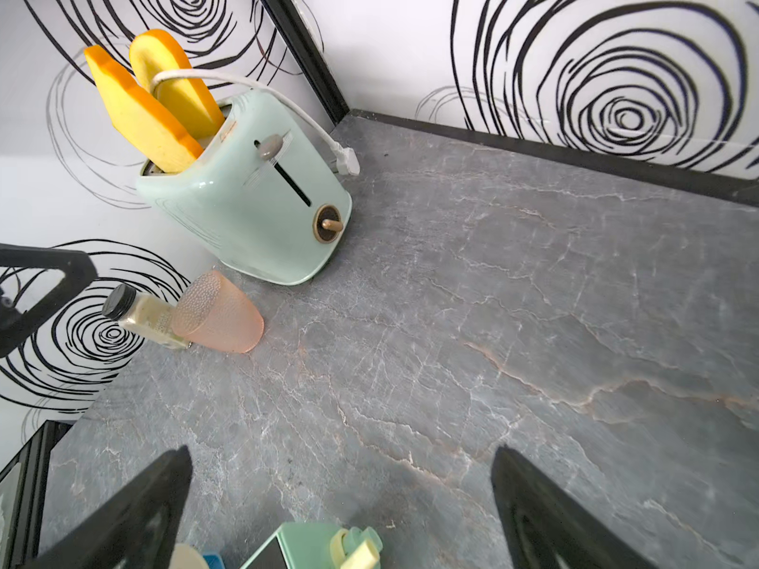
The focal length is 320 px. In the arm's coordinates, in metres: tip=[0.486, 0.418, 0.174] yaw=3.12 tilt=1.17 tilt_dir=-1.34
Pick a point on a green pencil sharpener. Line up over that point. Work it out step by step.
Green pencil sharpener: at (301, 546)
Going straight down, the gripper lands at: (467, 504)
Error right in the picture ≈ -0.080 m
Error up in the picture ≈ -0.021 m
Picture right, in the arm's axes = (cos(yaw), sin(yaw)) = (cos(3.12), sin(3.12)) = (-1.000, 0.022)
Picture up, in the arm's axes = (-sin(yaw), cos(yaw)) = (-0.022, -1.000)
Move = error right · picture right + error up · picture up = -0.080 · (-1.000, 0.022) + (-0.021) · (-0.022, -1.000) = (0.080, 0.019) m
New position = tip + move = (0.486, 0.418) + (0.080, 0.019) = (0.566, 0.437) m
Distance to move = √(0.080² + 0.019²) = 0.082 m
Lined up already (within 0.02 m)? 0.082 ≥ 0.02, so no
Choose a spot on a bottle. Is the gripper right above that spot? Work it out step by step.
Bottle: at (140, 311)
Going straight down, the gripper lands at: (467, 504)
Error right in the picture ≈ -0.331 m
Error up in the picture ≈ 0.189 m
Picture right, in the arm's axes = (cos(yaw), sin(yaw)) = (cos(3.12), sin(3.12)) = (-1.000, 0.022)
Picture up, in the arm's axes = (-sin(yaw), cos(yaw)) = (-0.022, -1.000)
Move = error right · picture right + error up · picture up = -0.331 · (-1.000, 0.022) + 0.189 · (-0.022, -1.000) = (0.327, -0.196) m
New position = tip + move = (0.486, 0.418) + (0.327, -0.196) = (0.813, 0.222) m
Distance to move = √(0.327² + (-0.196)²) = 0.381 m
Lined up (within 0.02 m)? 0.381 ≥ 0.02, so no
